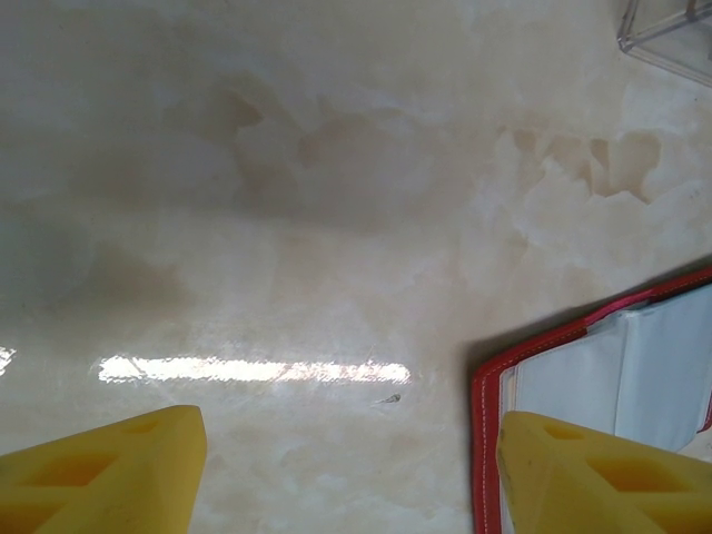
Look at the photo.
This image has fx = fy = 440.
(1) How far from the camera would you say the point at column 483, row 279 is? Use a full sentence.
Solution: In this image, the depth of the point at column 483, row 279 is roughly 0.161 m.
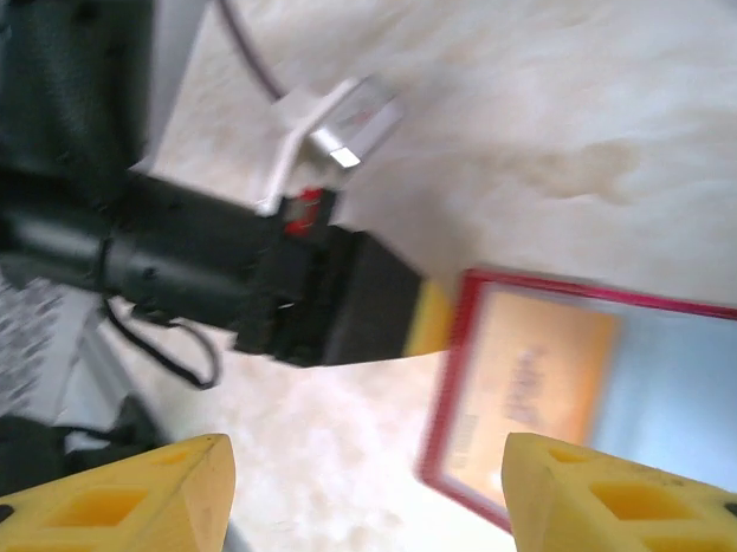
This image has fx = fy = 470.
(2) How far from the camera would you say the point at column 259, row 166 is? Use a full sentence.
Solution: In this image, the depth of the point at column 259, row 166 is roughly 0.392 m.
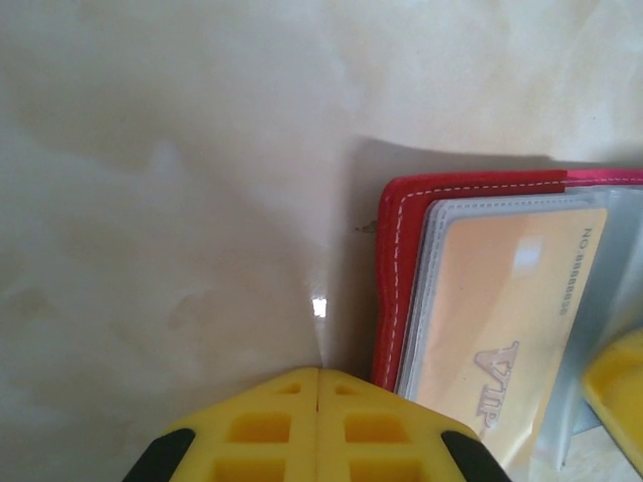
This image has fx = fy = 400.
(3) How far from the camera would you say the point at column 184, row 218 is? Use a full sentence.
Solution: In this image, the depth of the point at column 184, row 218 is roughly 0.069 m.
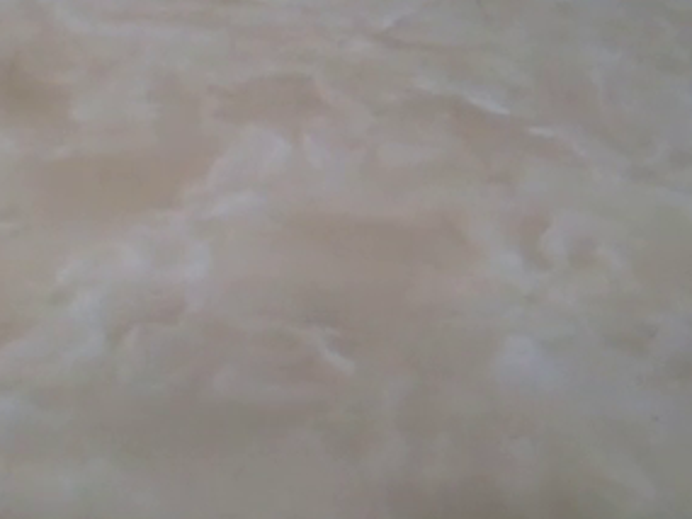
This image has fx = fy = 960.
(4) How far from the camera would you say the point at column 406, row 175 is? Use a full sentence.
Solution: In this image, the depth of the point at column 406, row 175 is roughly 0.295 m.
